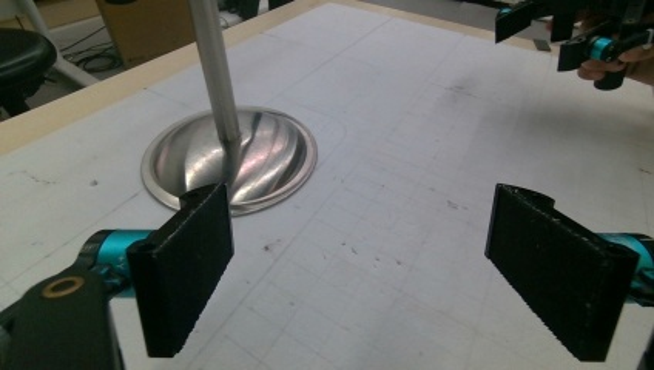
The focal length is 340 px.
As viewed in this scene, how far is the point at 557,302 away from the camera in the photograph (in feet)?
0.24

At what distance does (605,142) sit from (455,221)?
0.22 m

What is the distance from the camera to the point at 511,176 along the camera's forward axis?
0.961 feet

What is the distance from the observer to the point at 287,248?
0.741 ft

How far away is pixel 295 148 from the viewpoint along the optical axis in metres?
0.30

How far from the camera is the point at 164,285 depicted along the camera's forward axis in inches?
2.60

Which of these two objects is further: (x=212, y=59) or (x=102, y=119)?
(x=102, y=119)

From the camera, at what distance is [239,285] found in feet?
0.67

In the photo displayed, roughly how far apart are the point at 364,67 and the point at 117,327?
0.38 meters

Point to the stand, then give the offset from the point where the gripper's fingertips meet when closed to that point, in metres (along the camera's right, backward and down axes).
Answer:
[232, 158], offset (-0.088, -0.165, -0.028)

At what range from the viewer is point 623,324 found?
0.20m

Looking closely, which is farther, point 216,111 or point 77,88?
point 77,88

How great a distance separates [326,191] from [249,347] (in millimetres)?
127

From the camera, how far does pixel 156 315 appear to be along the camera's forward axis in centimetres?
6.7

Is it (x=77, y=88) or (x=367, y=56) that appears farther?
(x=77, y=88)

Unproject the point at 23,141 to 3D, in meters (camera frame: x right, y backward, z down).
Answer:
(-0.273, -0.299, -0.039)

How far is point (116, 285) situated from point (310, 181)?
20.7cm

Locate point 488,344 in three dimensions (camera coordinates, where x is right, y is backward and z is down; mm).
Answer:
(92, -187, 91)
